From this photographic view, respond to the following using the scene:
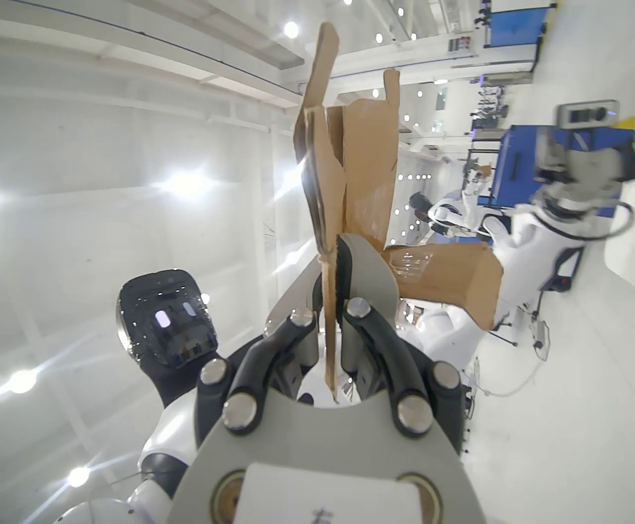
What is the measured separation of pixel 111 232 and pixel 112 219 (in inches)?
7.65

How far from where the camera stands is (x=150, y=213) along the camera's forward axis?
3610 millimetres

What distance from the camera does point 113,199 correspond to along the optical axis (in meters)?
3.227

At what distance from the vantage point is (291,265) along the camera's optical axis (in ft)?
19.057

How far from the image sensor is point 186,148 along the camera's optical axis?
387.6 centimetres

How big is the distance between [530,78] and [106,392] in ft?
29.532

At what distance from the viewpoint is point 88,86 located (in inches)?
107.74

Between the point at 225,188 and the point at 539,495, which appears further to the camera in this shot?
the point at 225,188

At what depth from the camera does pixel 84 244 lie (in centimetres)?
303.1

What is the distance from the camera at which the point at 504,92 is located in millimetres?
4881

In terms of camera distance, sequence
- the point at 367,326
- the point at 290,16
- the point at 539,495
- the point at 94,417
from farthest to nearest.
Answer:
the point at 290,16 → the point at 94,417 → the point at 539,495 → the point at 367,326

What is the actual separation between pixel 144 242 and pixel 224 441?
451.9cm

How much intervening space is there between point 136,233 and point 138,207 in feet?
1.343

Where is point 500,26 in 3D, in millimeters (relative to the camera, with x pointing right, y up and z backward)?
(2982, 3790, -3745)

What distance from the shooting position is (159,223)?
3.734m

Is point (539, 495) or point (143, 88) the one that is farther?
point (143, 88)

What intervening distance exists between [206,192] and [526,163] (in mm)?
4429

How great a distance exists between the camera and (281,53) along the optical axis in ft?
15.263

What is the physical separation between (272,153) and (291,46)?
2024 millimetres

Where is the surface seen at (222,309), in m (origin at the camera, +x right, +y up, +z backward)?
(-2.012, -1.183, -4.674)

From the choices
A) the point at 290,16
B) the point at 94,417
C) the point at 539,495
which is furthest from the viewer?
the point at 290,16

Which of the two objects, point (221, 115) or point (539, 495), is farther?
point (221, 115)

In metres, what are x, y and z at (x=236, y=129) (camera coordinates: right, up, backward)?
(-1.673, 2.330, -4.526)
